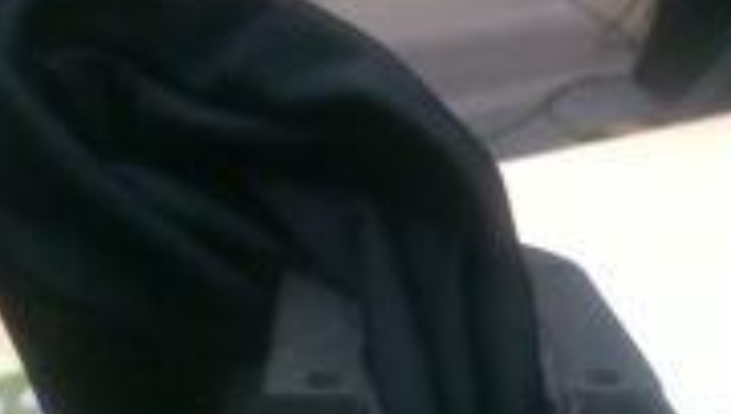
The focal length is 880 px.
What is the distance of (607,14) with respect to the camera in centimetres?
203.1

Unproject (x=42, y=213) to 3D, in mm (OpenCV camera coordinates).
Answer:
(-38, 1, 102)

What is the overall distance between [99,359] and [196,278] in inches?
0.74

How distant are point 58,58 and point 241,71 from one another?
0.068 feet

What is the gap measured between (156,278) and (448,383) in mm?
37

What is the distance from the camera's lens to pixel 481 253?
9.5 centimetres

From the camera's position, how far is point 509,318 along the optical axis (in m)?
0.09

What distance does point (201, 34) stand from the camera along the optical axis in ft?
0.34

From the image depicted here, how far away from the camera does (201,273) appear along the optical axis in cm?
10.0

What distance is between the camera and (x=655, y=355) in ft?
1.46

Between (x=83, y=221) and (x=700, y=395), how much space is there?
1.268 feet

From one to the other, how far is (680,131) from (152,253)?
0.62 meters

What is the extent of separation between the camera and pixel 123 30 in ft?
0.34

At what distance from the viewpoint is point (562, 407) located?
0.08m

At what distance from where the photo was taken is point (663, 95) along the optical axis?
1.80 meters

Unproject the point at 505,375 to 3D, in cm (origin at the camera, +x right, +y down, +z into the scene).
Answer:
(1.4, 1.7, 8.7)

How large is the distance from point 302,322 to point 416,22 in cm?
168.2

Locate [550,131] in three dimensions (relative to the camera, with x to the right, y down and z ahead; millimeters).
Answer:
(371, -149, 1805)
